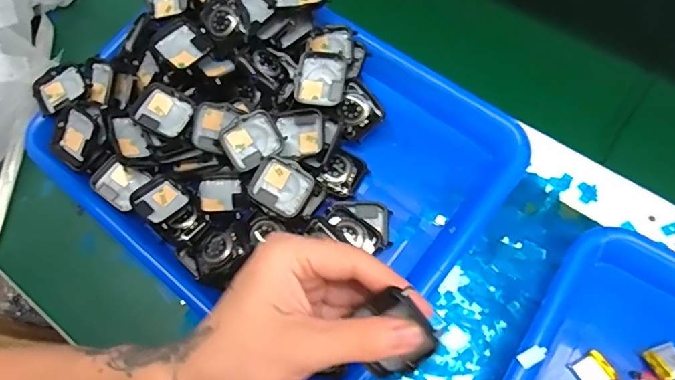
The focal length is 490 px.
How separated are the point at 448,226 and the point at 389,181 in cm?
5.5

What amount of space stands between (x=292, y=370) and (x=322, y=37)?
0.26 metres

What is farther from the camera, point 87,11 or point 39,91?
point 87,11

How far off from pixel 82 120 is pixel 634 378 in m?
0.43

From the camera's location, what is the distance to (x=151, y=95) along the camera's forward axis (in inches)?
14.08

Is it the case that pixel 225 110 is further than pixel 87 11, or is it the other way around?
pixel 87 11

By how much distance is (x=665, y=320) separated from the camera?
13.82 inches

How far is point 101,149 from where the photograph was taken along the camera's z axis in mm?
369

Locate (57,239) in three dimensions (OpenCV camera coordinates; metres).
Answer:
(-0.235, 0.041, 0.381)

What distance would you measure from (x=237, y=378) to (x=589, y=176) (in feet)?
0.97

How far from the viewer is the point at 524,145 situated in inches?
14.13

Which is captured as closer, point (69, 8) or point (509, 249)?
point (509, 249)

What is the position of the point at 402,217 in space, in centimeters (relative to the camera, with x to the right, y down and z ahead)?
(4.7, 2.0, 37.2)

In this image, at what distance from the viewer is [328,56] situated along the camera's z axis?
37.7cm

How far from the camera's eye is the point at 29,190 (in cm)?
38.1

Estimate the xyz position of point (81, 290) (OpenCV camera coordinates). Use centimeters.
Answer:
(-22.0, 8.7, 39.6)

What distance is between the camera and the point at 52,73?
14.80 inches

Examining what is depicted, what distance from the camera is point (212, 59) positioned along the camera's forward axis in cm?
37.5

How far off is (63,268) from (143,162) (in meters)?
0.12

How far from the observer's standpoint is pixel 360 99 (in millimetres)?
371

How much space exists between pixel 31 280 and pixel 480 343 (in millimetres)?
356
